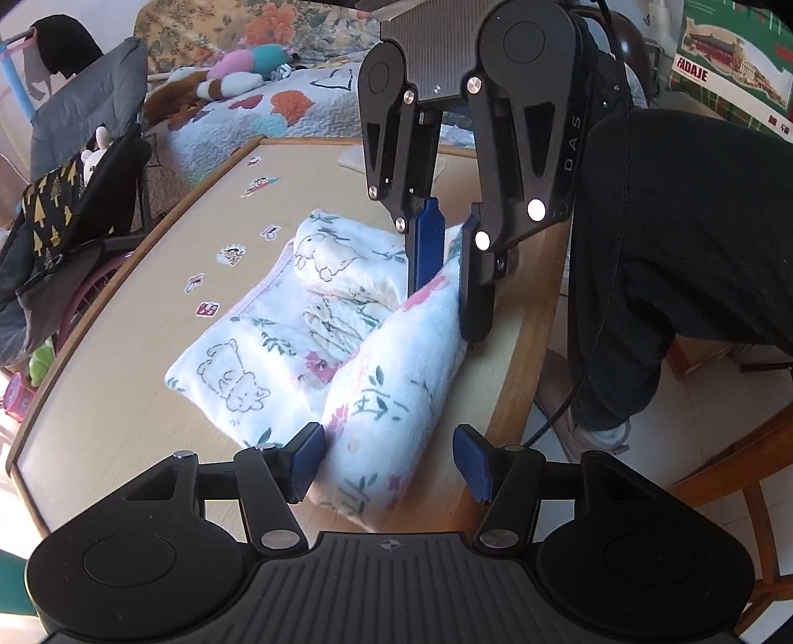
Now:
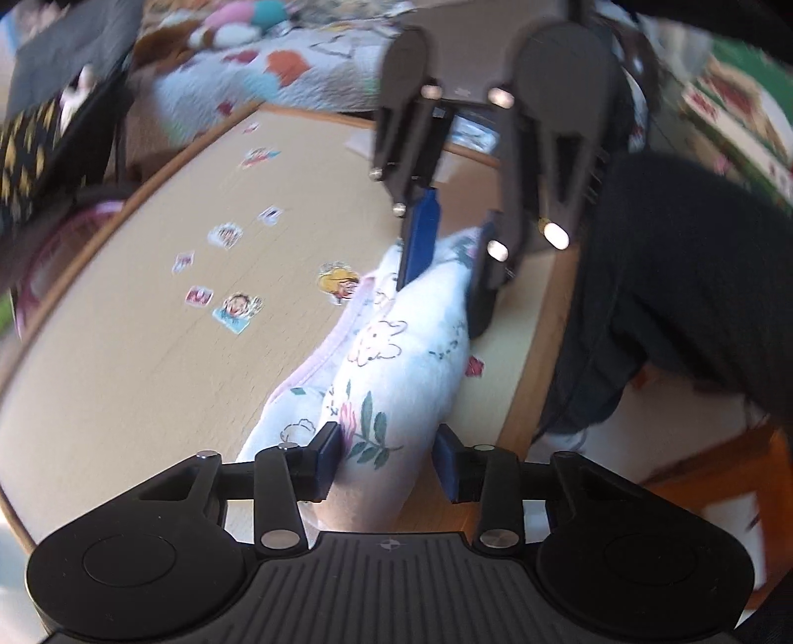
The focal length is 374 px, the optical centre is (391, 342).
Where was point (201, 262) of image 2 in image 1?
[210, 280]
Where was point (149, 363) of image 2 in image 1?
[161, 375]
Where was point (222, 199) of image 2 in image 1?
[229, 225]
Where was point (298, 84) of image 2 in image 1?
[305, 121]
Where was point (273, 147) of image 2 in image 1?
[274, 174]
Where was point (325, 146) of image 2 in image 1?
[321, 166]
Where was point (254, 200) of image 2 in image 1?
[256, 222]
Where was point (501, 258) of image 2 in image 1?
moved
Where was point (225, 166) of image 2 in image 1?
[231, 197]
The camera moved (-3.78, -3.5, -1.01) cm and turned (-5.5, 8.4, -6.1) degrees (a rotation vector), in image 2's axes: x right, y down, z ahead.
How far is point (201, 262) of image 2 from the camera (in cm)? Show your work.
Same point in image 1: (210, 280)
Lens distortion: too large to triangulate
Depth by eye ≈ 28.4 cm
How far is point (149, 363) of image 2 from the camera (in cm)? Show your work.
Same point in image 1: (161, 375)
Lens distortion: too large to triangulate
Depth by eye ≈ 23.8 cm
